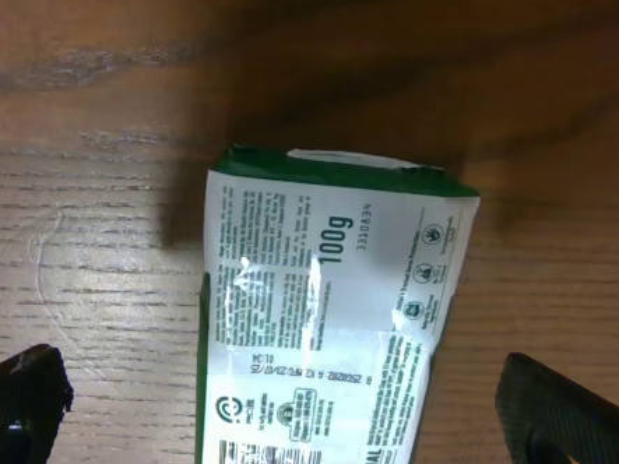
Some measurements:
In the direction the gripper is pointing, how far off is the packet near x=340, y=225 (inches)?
0.4 inches
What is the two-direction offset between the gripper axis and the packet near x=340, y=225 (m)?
right: 0.013 metres, then up: 0.033 metres
